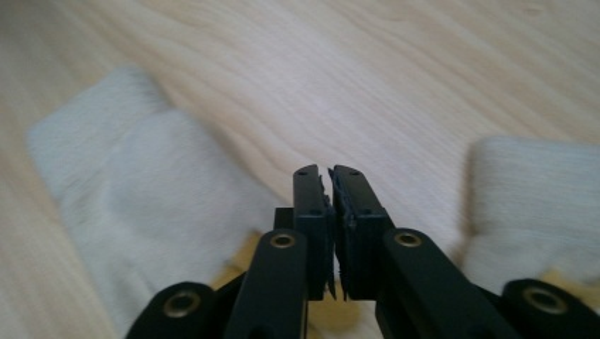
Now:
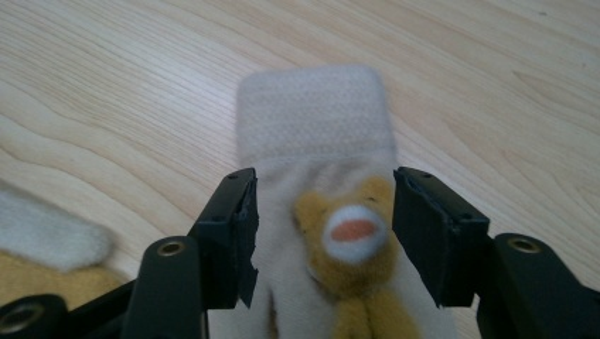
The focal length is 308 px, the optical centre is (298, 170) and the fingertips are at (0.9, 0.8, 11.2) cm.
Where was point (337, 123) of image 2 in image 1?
[593, 211]
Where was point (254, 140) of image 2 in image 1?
[503, 207]
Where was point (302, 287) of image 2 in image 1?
out of view
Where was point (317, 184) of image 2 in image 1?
[561, 265]
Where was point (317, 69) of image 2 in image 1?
[572, 148]
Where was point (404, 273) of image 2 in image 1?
out of view
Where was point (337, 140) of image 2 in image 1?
[591, 228]
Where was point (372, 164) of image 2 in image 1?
out of view
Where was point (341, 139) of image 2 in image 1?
[594, 227]
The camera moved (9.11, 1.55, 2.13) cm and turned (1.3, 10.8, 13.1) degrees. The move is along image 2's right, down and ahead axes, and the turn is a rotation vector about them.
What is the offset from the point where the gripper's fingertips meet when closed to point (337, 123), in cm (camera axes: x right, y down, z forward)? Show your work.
Same point in image 1: (593, 211)
Lens distortion: small
With the camera's turn undone = (593, 211) rotated by (-1.3, -10.8, -13.1) degrees = (500, 159)
Parallax in x = 500 - 337 = 163 px
Pixels from centre = 500 - 298 = 202 px
Depth = (focal length * move right - pixels from centre * move ahead) / parallax = (308 * 9.11 - 202 * 2.13) / 163 = (2805.88 - 430.26) / 163 = 2375.62 / 163 = 14.6 cm
Right of the camera = (x - centre x) * depth / focal length = (337 - 298) * 14.6 / 308 = 1.8 cm
Down from the camera = (y - centre y) * depth / focal length = (123 - 170) * 14.6 / 308 = -2.2 cm
From the fingertips = (right, down, depth) - fingertips = (1.8, -2.2, 14.6) - (0.9, 0.8, 11.2) = (0.9, -3.0, 3.4) cm
Would closing now pinch that exact spot? no
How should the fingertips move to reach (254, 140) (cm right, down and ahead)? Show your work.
Same point in image 1: (503, 207)
Lens distortion: small
With the camera's turn undone = (503, 207) rotated by (-1.3, -10.8, -13.1) degrees = (432, 173)
Parallax in x = 432 - 254 = 178 px
Pixels from centre = 432 - 298 = 134 px
Depth = (focal length * move right - pixels from centre * move ahead) / parallax = (308 * 9.11 - 134 * 2.13) / 178 = (2805.88 - 285.42) / 178 = 2520.46 / 178 = 14.2 cm
Right of the camera = (x - centre x) * depth / focal length = (254 - 298) * 14.2 / 308 = -2.0 cm
Down from the camera = (y - centre y) * depth / focal length = (140 - 170) * 14.2 / 308 = -1.4 cm
From the fingertips = (right, down, depth) - fingertips = (-2.0, -1.4, 14.2) - (0.9, 0.8, 11.2) = (-2.9, -2.2, 3.0) cm
Would closing now pinch that exact spot? no
